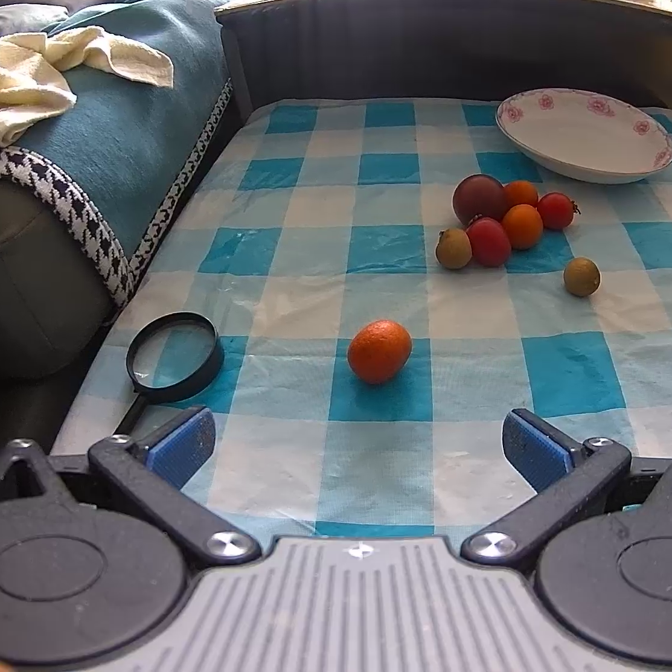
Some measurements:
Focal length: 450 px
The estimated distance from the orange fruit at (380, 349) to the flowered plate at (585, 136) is three hundred forty-two millimetres.
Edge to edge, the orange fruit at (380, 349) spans thirty millimetres.
